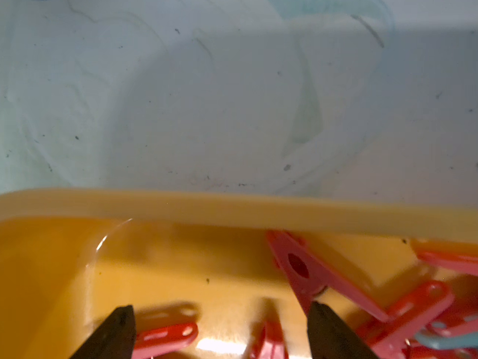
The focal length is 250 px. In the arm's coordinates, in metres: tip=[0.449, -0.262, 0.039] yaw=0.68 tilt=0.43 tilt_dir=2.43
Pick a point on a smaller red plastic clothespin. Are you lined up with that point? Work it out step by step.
Smaller red plastic clothespin: pixel (269, 351)
Going straight down, the gripper lands at: (225, 280)
Error right in the picture: about 0.020 m
Error up in the picture: about -0.028 m
Picture right, in the arm's axes = (cos(yaw), sin(yaw)) = (cos(0.68), sin(0.68)) = (0.778, 0.629)
Picture up, in the arm's axes = (-sin(yaw), cos(yaw)) = (-0.629, 0.778)
Move = error right * picture right + error up * picture up = 0.020 * (0.778, 0.629) + (-0.028) * (-0.629, 0.778) = (0.033, -0.009) m
Target = tip + move = (0.449, -0.262) + (0.033, -0.009) = (0.482, -0.271) m
Distance to move = sqrt(0.033^2 + (-0.009)^2) = 0.034 m
Lined up (within 0.02 m)? 0.034 >= 0.02, so no
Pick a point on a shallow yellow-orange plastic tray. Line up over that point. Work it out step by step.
Shallow yellow-orange plastic tray: pixel (145, 238)
Going straight down, the gripper lands at: (225, 280)
Error right in the picture: about -0.038 m
Error up in the picture: about 0.017 m
Picture right, in the arm's axes = (cos(yaw), sin(yaw)) = (cos(0.68), sin(0.68)) = (0.778, 0.629)
Picture up, in the arm's axes = (-sin(yaw), cos(yaw)) = (-0.629, 0.778)
Move = error right * picture right + error up * picture up = -0.038 * (0.778, 0.629) + 0.017 * (-0.629, 0.778) = (-0.040, -0.011) m
Target = tip + move = (0.449, -0.262) + (-0.040, -0.011) = (0.409, -0.273) m
Distance to move = sqrt((-0.040)^2 + (-0.011)^2) = 0.041 m
Lined up before the move (within 0.02 m)? 0.041 >= 0.02, so no
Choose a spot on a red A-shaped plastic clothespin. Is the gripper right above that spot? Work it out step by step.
Red A-shaped plastic clothespin: pixel (418, 307)
Going straight down, the gripper lands at: (225, 280)
Error right in the picture: about 0.080 m
Error up in the picture: about -0.004 m
Picture right, in the arm's axes = (cos(yaw), sin(yaw)) = (cos(0.68), sin(0.68)) = (0.778, 0.629)
Picture up, in the arm's axes = (-sin(yaw), cos(yaw)) = (-0.629, 0.778)
Move = error right * picture right + error up * picture up = 0.080 * (0.778, 0.629) + (-0.004) * (-0.629, 0.778) = (0.065, 0.047) m
Target = tip + move = (0.449, -0.262) + (0.065, 0.047) = (0.514, -0.215) m
Distance to move = sqrt(0.065^2 + 0.047^2) = 0.080 m
Lined up (within 0.02 m)? 0.080 >= 0.02, so no
